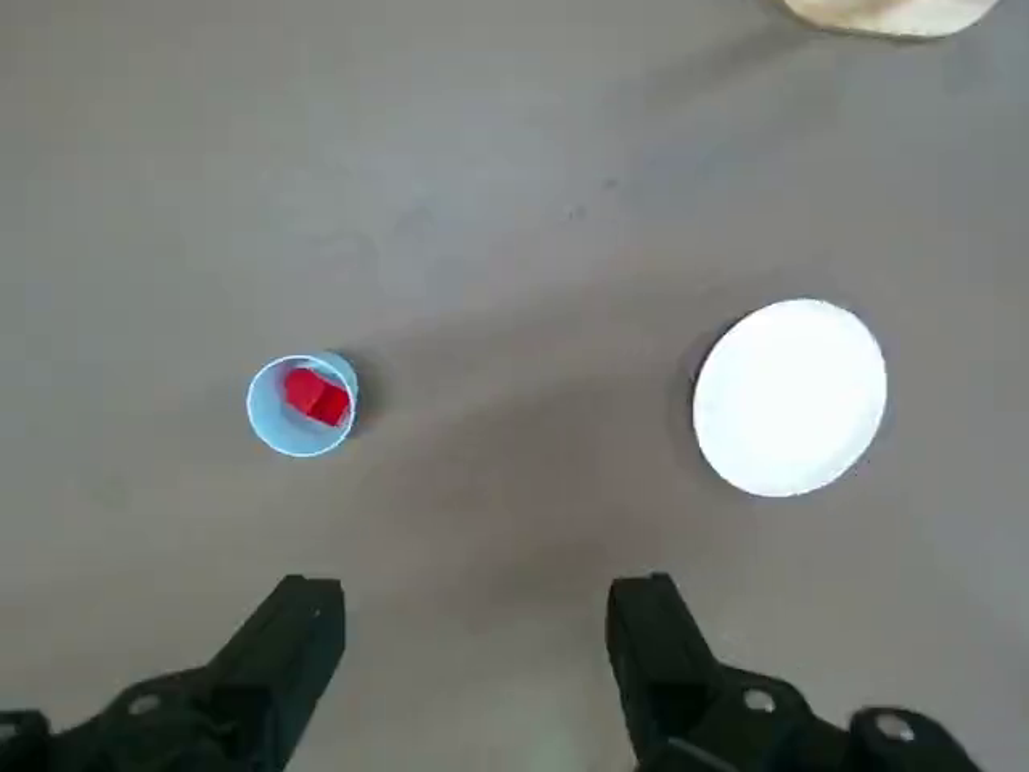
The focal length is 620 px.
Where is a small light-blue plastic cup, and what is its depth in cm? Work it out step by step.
Pixel: (283, 430)
Edges: (248, 412), (357, 399)
Size in the image = sqrt((357 - 248)**2 + (412 - 399)**2) = 110 px
Actual size ~ 7.9 cm
Distance = focal length * actual size / size in the image = 620 * 7.9 / 110 = 44.5 cm
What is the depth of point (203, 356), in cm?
51.6
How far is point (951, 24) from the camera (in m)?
0.513
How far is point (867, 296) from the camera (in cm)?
56.7
